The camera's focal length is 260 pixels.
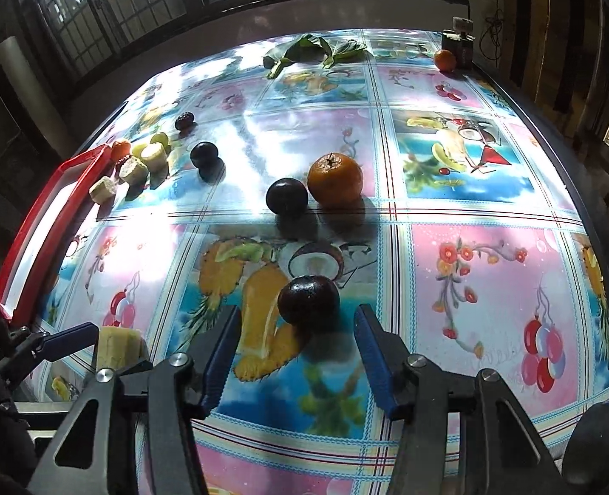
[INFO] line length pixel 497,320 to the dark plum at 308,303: 10.9 centimeters
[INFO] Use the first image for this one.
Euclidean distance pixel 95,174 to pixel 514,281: 47.3 centimeters
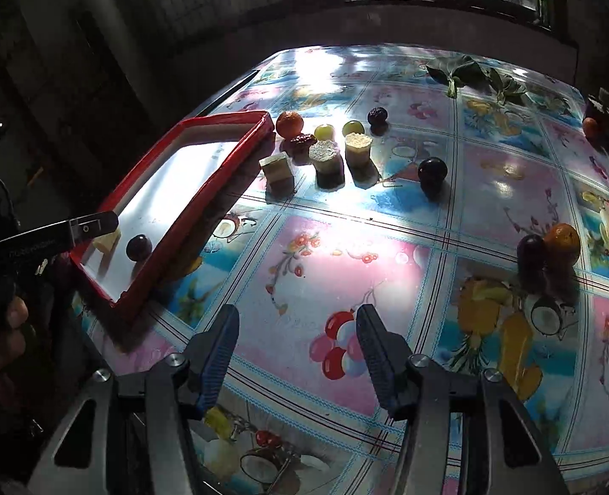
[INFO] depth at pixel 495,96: 28.6 centimeters
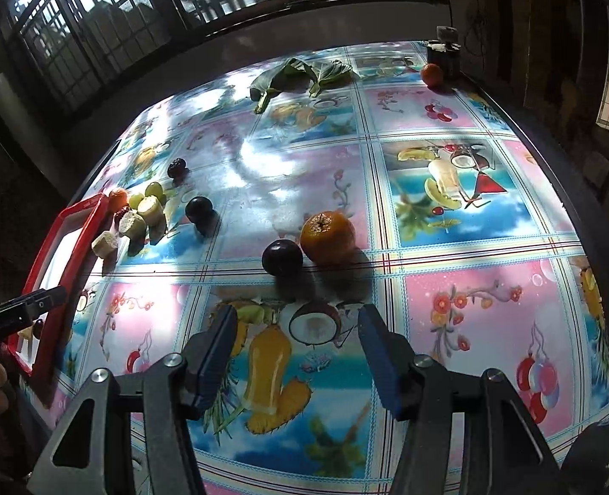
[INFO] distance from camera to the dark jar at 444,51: 27.0 centimeters
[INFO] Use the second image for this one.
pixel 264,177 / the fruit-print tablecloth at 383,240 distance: 15.1 centimeters
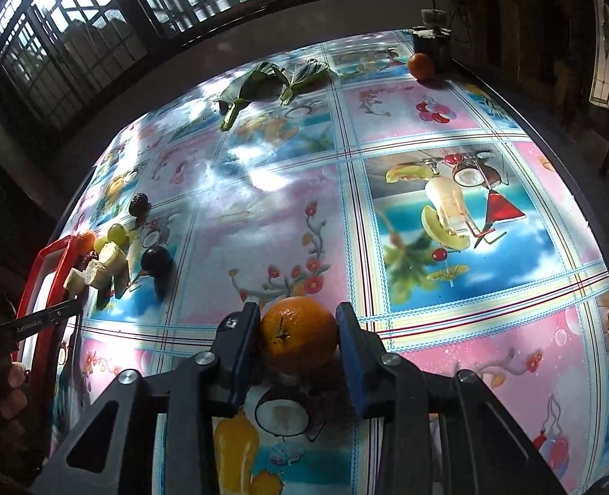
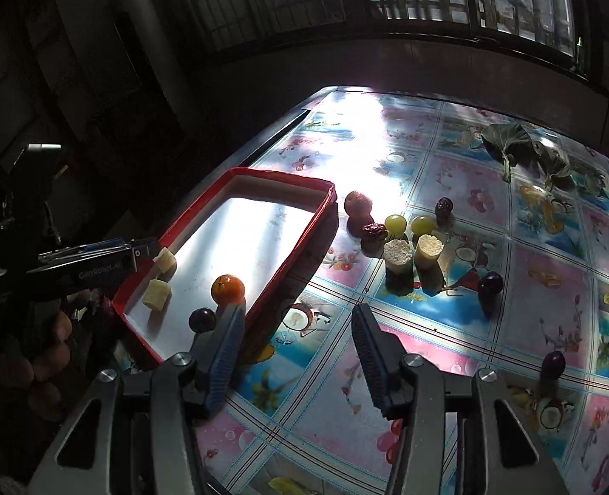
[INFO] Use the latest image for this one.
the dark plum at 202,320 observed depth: 24.9 centimeters
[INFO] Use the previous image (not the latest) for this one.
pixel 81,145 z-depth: 118.5 centimeters
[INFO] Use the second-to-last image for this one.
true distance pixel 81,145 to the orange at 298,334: 199.3 centimeters
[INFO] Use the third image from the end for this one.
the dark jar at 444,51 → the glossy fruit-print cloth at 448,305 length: 37.6 centimeters
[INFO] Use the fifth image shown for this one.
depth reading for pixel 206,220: 39.2 centimeters
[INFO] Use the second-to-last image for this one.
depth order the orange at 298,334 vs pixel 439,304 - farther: pixel 439,304
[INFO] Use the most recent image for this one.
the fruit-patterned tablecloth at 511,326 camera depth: 19.0 centimeters
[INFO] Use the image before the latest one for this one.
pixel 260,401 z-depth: 12.7 centimeters
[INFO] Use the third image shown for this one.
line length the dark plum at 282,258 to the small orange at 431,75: 34.3 centimeters
